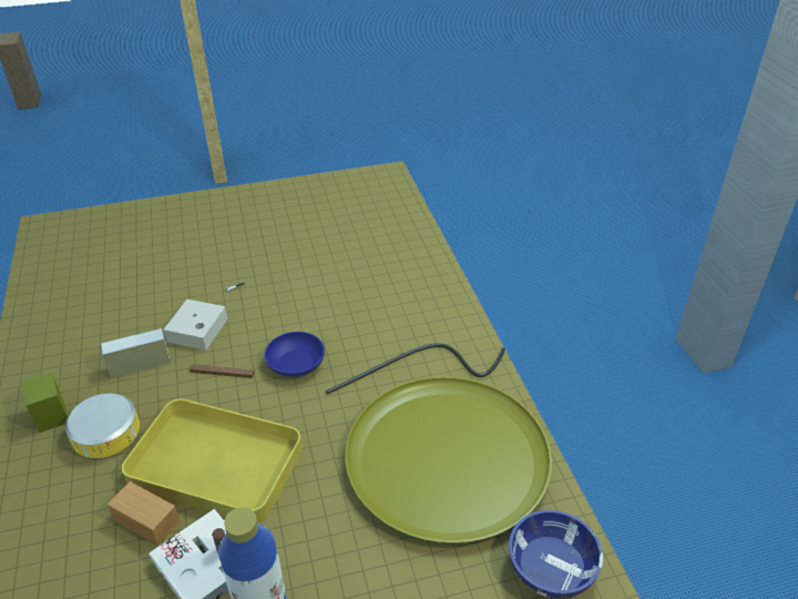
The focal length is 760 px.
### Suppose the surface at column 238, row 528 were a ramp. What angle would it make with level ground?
about 2 deg

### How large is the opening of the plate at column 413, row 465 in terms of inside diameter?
about 24.7 cm

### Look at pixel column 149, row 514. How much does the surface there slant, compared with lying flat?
about 0 deg

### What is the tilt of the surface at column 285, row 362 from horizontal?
about 1 deg

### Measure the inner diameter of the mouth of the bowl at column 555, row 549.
about 9.2 cm

